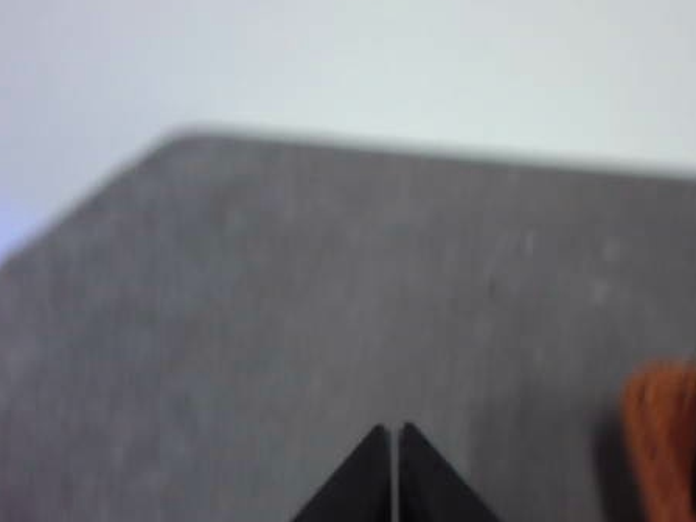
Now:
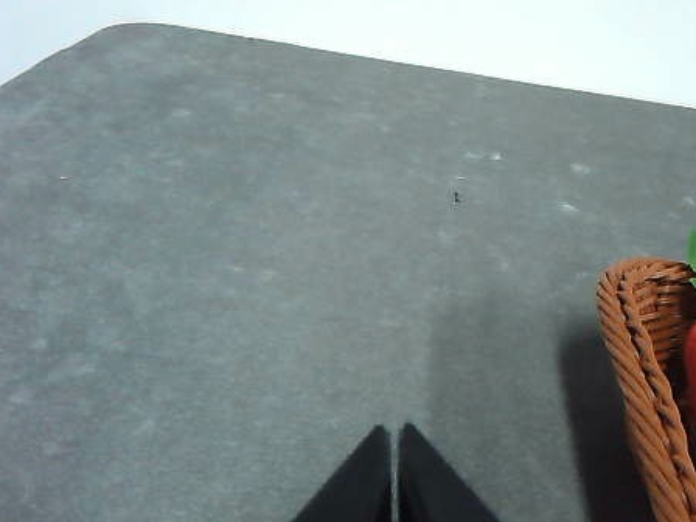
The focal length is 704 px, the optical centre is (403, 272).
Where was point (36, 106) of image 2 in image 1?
[107, 224]
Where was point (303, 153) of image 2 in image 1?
[347, 253]
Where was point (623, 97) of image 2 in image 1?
[652, 172]
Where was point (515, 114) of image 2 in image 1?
[546, 197]
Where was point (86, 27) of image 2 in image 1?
[147, 139]
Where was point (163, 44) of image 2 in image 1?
[217, 152]
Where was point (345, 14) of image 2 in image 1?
[382, 113]
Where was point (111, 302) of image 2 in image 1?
[178, 415]
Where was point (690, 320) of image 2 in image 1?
out of view
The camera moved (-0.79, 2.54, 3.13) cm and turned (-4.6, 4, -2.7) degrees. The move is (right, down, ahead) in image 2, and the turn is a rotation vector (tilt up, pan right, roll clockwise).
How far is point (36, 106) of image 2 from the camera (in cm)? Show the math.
Match in image 1: (107, 224)
Lens distortion: small
Corrected for the turn = (107, 224) rotated by (4.6, -4, 2.7) degrees = (48, 148)
Shift in y = 148 - 106 = 42 px
Pixels from centre = 148 - 272 = -124 px
Depth = (focal length · move down - pixels from centre · move ahead) / shift = (704 · 2.54 - (-124) · 3.13) / 42 = (1788.16 - (-388.12)) / 42 = 2176.28 / 42 = 51.8 cm
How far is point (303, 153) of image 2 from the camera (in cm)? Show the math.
Match in image 1: (347, 253)
Lens distortion: small
Corrected for the turn = (347, 253) rotated by (4.6, -4, 2.7) degrees = (299, 192)
Shift in y = 192 - 153 = 39 px
Pixels from centre = 192 - 272 = -80 px
Depth = (focal length · move down - pixels from centre · move ahead) / shift = (704 · 2.54 - (-80) · 3.13) / 39 = (1788.16 - (-250.4)) / 39 = 2038.56 / 39 = 52.3 cm
